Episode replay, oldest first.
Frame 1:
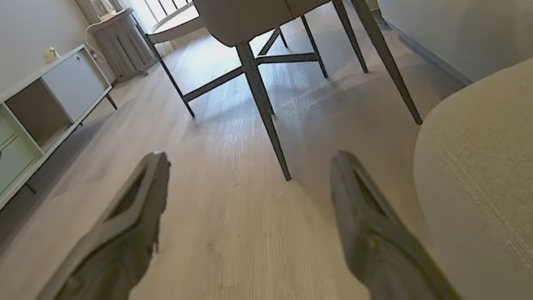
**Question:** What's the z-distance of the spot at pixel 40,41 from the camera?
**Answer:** 3.01 m.

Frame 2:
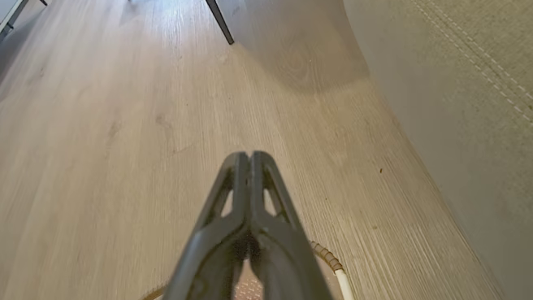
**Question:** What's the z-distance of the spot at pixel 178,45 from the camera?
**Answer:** 1.25 m.

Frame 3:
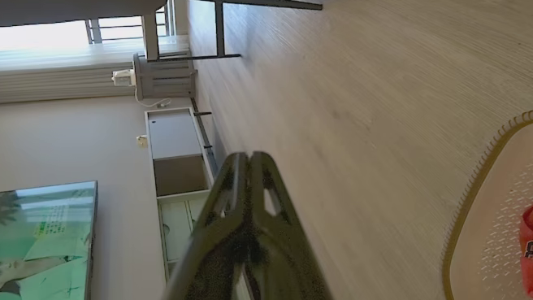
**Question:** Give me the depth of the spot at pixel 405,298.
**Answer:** 0.92 m.

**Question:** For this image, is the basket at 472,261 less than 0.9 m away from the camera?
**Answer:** Yes.

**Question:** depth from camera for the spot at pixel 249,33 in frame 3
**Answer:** 1.83 m.

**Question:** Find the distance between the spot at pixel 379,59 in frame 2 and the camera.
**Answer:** 0.41 m.

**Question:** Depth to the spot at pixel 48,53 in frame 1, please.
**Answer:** 2.70 m.

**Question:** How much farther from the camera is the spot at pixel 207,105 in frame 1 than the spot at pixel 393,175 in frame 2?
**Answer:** 1.44 m.

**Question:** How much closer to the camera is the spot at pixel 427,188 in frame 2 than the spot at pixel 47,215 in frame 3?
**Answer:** 2.07 m.

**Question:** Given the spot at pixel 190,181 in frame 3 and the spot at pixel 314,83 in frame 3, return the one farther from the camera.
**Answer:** The spot at pixel 190,181 in frame 3.

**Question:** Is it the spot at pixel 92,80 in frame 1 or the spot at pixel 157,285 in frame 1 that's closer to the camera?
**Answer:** The spot at pixel 157,285 in frame 1.

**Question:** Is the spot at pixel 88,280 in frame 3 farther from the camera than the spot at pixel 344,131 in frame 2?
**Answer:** Yes.

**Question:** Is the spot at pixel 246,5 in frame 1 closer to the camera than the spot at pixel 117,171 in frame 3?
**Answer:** Yes.

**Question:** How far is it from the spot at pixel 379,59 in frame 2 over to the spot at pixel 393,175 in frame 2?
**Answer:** 0.26 m.

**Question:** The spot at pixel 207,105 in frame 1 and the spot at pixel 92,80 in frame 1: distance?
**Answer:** 1.15 m.

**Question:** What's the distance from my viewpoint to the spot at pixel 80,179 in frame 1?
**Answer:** 2.03 m.

